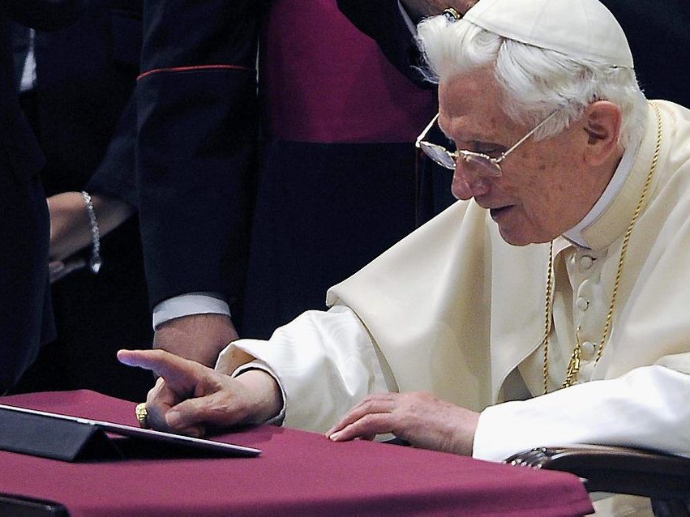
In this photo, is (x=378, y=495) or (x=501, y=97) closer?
(x=378, y=495)

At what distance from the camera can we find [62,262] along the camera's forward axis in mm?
8567

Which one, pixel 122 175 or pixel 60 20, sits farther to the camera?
pixel 122 175

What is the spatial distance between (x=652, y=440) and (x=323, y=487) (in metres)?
1.35

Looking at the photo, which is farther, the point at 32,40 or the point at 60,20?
the point at 32,40

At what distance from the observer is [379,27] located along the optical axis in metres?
7.26

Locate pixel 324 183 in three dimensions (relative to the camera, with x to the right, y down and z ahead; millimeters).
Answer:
(-56, -208, 7922)

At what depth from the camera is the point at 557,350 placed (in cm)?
626

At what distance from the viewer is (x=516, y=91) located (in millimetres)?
5522

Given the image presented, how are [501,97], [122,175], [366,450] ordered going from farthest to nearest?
[122,175] > [501,97] > [366,450]

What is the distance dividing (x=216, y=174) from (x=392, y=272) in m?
1.39

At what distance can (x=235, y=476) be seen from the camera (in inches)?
149

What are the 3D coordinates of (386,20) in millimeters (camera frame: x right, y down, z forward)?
(104, -601, 7207)

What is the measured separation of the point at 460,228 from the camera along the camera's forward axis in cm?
669

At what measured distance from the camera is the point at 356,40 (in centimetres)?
778

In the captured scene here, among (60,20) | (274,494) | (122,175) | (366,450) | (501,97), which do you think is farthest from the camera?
(122,175)

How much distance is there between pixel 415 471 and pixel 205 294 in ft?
13.0

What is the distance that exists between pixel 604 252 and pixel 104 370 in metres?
3.44

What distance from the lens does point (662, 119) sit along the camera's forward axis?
5977mm

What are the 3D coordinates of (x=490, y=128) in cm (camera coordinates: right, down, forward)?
(29, -26, 562)

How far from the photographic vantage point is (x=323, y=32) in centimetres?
782

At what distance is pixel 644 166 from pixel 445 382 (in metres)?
0.75

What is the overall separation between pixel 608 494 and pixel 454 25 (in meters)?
1.09
